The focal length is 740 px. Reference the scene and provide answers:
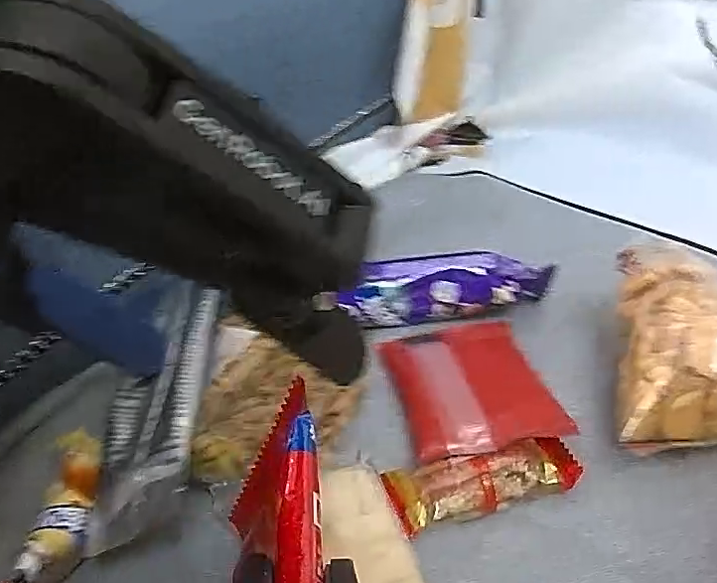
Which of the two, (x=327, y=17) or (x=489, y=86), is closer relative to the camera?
(x=327, y=17)

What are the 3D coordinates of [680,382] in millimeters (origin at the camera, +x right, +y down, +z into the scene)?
(117, 30, 248)

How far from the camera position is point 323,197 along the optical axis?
0.488ft

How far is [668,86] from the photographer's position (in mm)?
451

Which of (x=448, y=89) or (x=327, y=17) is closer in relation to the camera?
(x=327, y=17)

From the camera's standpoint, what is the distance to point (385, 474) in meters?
0.25

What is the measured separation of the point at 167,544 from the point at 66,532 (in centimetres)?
3.6

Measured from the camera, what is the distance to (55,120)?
11.3 centimetres

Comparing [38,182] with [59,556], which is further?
[59,556]

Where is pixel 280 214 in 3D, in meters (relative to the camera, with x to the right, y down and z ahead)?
(-0.015, -0.015, 0.141)

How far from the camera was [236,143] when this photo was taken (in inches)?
5.22

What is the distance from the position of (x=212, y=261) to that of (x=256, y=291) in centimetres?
1.4

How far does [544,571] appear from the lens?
219mm

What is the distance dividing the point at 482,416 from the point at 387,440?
0.117 feet

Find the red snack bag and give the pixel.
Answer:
(298, 530)

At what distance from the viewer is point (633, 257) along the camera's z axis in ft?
0.97

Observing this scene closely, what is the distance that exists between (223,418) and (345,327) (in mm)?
81

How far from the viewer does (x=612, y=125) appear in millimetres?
469
